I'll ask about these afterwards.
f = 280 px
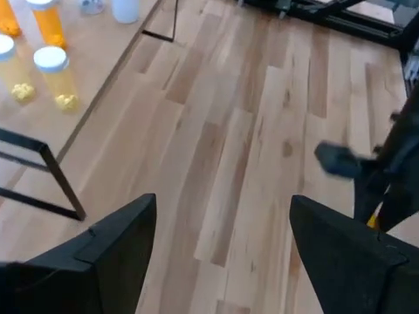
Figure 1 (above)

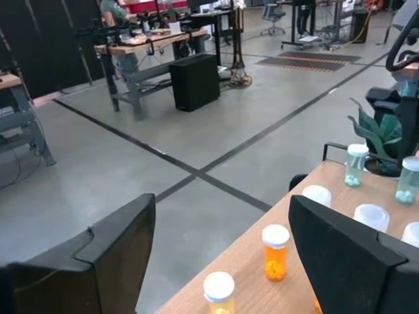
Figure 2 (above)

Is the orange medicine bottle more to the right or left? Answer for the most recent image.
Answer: right
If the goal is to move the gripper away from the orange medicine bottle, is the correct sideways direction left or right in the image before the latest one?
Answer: right
